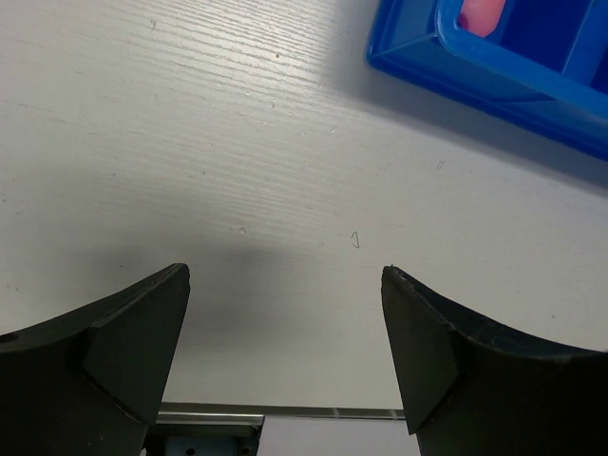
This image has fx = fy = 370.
how far away is point <178, 301> from the camera in this shot
Answer in cm.
14.0
How much is the distance from point <233, 440> to point <512, 218> in cm?
27.1
Now determine: point <536, 84> or point <339, 67>, which is farther from the camera?
point <339, 67>
Along the optical axis, what's the offset from point <91, 89> to point <256, 234> in cm?
4.4
point <233, 440> further than 20 centimeters from cam
(yes/no)
yes
